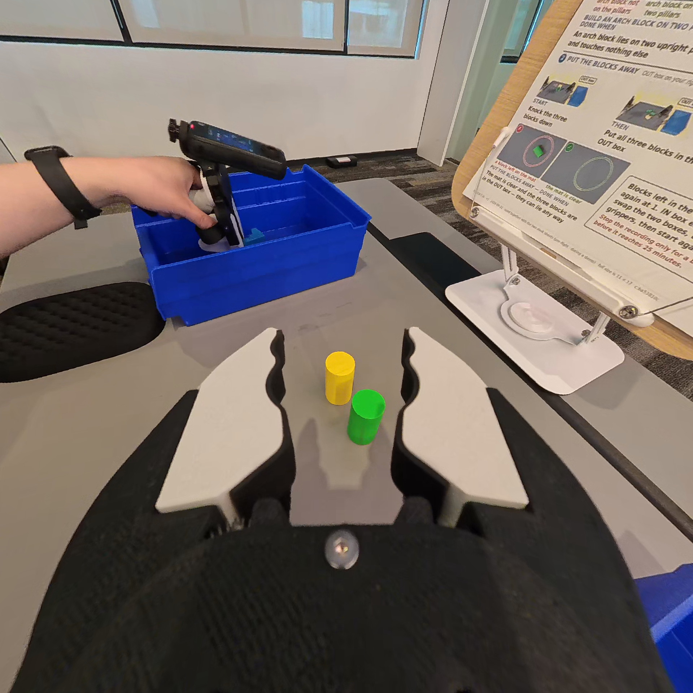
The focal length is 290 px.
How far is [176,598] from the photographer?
4.5cm

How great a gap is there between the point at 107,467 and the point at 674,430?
0.61 m

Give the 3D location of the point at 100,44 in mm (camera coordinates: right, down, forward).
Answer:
(-1502, -1840, 1772)

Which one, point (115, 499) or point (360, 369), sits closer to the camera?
point (115, 499)

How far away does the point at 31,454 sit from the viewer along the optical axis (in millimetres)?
274

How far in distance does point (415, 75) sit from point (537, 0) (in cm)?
148.2

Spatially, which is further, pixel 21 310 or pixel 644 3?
pixel 21 310

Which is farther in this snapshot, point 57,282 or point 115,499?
point 57,282

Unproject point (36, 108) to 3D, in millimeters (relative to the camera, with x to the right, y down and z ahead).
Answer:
(-1925, -1478, 1808)

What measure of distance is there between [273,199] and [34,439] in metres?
0.46

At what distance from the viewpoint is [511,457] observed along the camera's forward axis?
0.232 feet

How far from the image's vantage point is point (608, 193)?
0.27m

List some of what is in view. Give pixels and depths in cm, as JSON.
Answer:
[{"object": "yellow pillar", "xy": [339, 376], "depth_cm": 28.5}, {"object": "blue box", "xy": [258, 270], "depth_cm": 37.4}, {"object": "white stand", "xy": [536, 330], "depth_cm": 41.7}]

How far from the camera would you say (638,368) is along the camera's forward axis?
1.306ft

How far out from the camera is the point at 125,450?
0.28 m

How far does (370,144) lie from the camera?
116.00 inches

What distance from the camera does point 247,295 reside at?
39.6 centimetres

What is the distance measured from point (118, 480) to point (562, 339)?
49.8 cm
